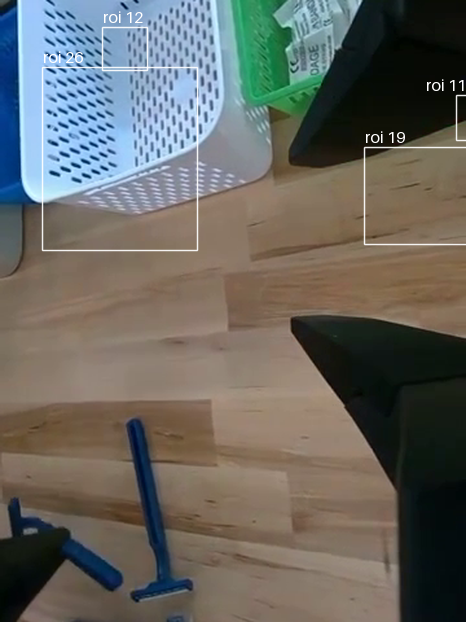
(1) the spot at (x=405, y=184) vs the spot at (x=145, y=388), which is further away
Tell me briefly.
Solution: It would be the spot at (x=145, y=388).
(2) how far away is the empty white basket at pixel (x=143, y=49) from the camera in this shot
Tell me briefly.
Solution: I'd say 12.6 inches.
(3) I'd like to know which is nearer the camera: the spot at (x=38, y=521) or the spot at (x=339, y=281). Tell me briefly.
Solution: The nearer one is the spot at (x=339, y=281).
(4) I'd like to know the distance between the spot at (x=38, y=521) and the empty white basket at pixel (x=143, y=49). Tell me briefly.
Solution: approx 15.8 inches
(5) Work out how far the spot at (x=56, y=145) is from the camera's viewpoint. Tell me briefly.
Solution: It's roughly 10.9 inches from the lens.
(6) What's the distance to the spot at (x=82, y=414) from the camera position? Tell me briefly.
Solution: I'd estimate 13.7 inches.
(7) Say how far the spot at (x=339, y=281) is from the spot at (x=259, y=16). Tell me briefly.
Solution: Roughly 6.5 inches.
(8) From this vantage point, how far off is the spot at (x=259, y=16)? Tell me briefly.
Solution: 9.2 inches or so.
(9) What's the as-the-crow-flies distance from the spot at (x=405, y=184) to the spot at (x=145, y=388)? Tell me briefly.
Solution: That's roughly 8.8 inches.
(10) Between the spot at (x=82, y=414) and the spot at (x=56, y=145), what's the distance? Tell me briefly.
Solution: Approximately 8.2 inches.
